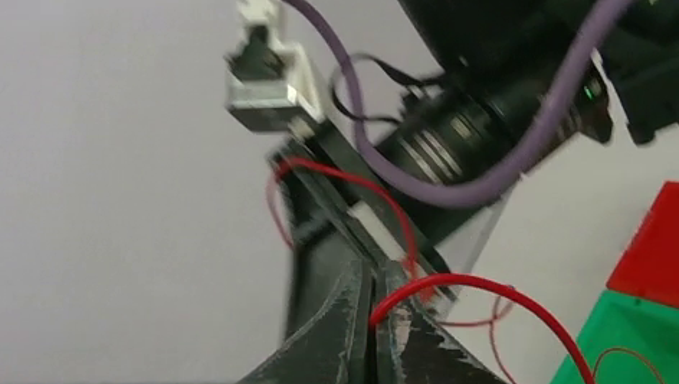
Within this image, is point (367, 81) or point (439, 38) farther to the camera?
point (367, 81)

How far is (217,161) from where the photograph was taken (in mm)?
623

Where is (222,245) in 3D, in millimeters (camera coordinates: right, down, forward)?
(-115, 53, 625)

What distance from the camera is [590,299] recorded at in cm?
61.9

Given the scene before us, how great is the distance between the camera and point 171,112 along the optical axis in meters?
0.598

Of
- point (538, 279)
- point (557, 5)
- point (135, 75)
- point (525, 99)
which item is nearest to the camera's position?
point (557, 5)

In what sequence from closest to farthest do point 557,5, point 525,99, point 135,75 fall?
point 557,5
point 525,99
point 135,75

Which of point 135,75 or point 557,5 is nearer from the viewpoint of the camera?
point 557,5

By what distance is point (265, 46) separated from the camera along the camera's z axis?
1.003 ft

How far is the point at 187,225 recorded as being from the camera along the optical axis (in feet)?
1.988

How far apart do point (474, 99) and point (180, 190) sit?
0.398 m

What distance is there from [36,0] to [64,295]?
0.817 feet

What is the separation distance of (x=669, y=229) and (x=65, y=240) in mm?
528

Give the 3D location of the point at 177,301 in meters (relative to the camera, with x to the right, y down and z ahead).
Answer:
(-0.153, 0.104, 0.601)

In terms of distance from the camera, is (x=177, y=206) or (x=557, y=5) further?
(x=177, y=206)

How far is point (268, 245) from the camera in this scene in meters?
0.654

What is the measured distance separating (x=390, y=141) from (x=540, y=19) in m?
0.081

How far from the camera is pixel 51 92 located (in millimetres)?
541

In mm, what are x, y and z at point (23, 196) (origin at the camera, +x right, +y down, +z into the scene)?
(-260, 4, 531)

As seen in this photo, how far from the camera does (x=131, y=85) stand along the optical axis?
0.578 metres

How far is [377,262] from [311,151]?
5.9cm

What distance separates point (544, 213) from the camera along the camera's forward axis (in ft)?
2.441

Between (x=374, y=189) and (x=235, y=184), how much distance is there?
1.285 ft
